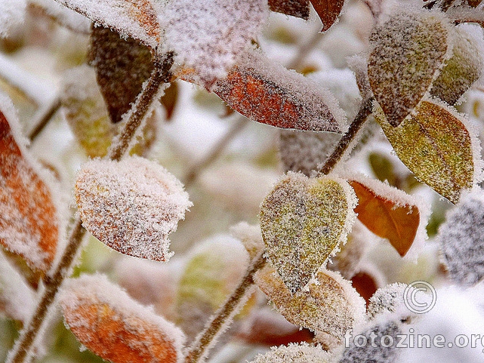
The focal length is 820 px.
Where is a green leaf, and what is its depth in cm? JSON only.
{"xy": [305, 225], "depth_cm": 19.4}
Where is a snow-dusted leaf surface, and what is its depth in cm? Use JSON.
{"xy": [13, 189], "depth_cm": 21.7}
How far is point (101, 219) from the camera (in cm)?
19.0
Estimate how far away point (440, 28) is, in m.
0.184
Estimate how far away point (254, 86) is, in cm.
19.0
